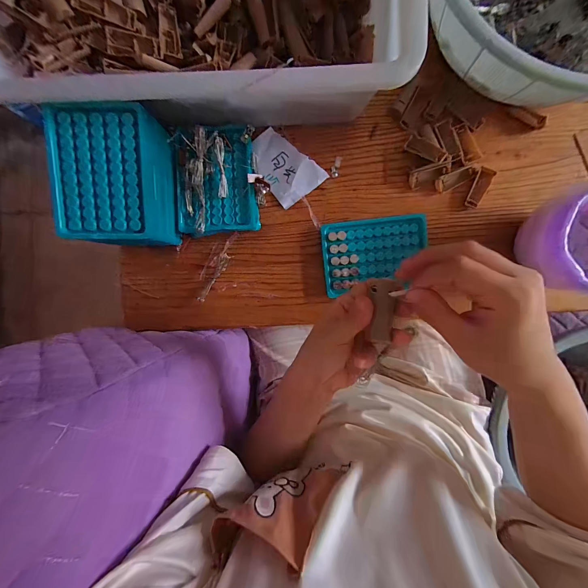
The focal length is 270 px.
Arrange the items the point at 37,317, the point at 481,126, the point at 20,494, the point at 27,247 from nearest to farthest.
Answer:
the point at 20,494 < the point at 481,126 < the point at 27,247 < the point at 37,317

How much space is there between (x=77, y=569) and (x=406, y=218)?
41.8 cm

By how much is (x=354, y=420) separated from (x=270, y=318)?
16.4 centimetres

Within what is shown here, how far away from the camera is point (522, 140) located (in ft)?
1.089

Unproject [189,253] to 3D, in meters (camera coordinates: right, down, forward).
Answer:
(-0.140, -0.054, 0.355)

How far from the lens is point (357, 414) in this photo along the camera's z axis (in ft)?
1.067

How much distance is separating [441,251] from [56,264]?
131.4cm

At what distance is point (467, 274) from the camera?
165 millimetres

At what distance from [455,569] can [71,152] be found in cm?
47.4

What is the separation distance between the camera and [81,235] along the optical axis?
0.922 feet

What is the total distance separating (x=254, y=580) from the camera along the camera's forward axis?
0.597 feet

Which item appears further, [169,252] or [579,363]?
[579,363]

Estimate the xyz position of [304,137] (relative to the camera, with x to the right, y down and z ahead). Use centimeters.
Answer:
(1.4, -20.4, 34.6)

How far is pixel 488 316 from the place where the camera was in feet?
0.544

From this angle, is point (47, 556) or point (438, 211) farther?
point (438, 211)

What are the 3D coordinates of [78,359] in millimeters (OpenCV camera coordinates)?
(-189, 57, 233)

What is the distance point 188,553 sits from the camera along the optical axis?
0.659 feet

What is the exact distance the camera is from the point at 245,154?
1.105ft

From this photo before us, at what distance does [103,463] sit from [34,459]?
3.8cm

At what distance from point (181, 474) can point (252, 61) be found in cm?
42.5

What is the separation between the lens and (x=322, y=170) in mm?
346

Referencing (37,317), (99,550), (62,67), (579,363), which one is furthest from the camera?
(37,317)

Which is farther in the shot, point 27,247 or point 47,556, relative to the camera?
point 27,247
